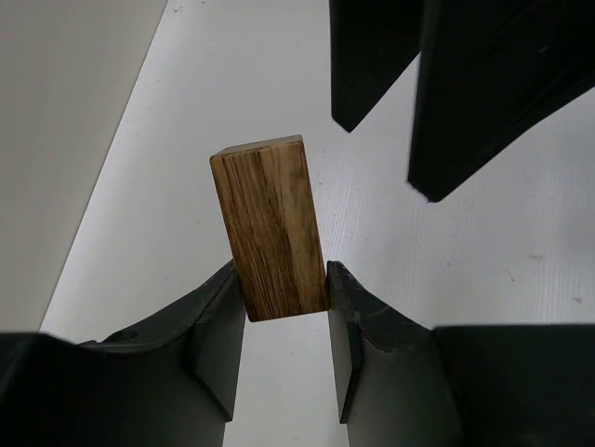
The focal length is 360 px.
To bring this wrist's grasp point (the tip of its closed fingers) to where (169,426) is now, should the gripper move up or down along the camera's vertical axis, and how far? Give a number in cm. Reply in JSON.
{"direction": "down", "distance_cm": 2.1}

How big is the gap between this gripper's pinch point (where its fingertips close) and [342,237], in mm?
266

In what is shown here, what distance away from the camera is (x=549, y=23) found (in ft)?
0.263

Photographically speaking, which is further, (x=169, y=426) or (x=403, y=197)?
(x=403, y=197)

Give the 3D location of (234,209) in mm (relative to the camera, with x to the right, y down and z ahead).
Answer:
(-21, -6, 116)

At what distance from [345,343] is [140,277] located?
40.3 cm

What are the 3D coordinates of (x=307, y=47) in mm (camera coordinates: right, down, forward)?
(10, -248, 497)

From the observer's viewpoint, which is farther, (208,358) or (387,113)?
(387,113)

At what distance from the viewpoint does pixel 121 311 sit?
42.5cm

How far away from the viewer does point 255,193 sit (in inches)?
4.51

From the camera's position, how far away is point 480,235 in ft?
1.267

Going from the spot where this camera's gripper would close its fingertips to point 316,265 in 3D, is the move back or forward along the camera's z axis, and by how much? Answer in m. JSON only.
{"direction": "back", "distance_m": 0.024}

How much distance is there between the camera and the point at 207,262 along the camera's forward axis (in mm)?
427

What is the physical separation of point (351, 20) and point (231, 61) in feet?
1.324

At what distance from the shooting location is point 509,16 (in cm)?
7.8

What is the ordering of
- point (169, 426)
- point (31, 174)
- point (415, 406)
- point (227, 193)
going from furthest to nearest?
point (31, 174), point (227, 193), point (169, 426), point (415, 406)

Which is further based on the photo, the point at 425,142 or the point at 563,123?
the point at 563,123

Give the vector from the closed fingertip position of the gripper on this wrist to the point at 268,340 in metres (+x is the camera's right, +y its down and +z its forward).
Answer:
(-0.028, 0.103, 0.240)

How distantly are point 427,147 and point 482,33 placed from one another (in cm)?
2.7

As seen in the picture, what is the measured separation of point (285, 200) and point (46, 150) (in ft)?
1.353

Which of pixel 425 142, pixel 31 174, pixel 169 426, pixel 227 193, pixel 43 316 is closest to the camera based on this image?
pixel 169 426

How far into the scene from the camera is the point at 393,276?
0.388 m

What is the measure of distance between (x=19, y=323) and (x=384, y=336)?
48.2 centimetres

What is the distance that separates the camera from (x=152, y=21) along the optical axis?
539 mm

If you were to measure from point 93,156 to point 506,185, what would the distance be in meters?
0.505

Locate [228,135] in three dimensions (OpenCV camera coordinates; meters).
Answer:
(-0.094, -0.122, 0.475)

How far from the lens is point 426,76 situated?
0.084 m
